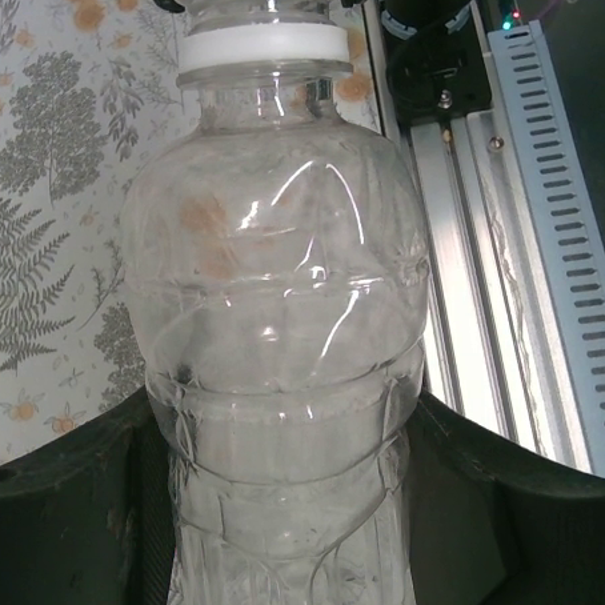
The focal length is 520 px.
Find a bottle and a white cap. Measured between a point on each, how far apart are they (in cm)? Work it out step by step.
Bottle: at (276, 236), depth ≈ 8.8 cm
White cap: at (281, 40), depth ≈ 8.6 cm
Gap in the image plane ≈ 3.2 cm
Depth gap = 8.8 - 8.6 = 0.2 cm
Total distance = sqrt(gap in the image plane^2 + depth gap^2) = sqrt(3.2^2 + 0.2^2) = 3.2 cm
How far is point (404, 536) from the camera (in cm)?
10.8
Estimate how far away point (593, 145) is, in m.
0.370
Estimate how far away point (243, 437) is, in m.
0.092
